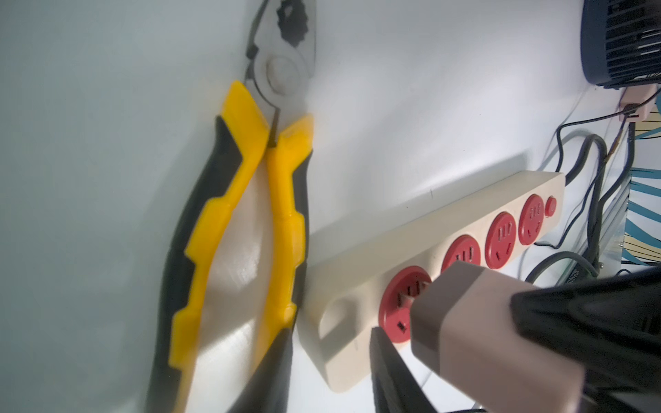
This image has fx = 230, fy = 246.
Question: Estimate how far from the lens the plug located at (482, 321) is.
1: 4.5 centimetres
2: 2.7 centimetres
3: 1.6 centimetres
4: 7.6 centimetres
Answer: 4

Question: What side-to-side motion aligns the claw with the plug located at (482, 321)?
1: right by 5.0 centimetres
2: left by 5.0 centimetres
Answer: 1

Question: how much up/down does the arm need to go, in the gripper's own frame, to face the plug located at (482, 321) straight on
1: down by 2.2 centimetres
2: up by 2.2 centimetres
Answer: 2

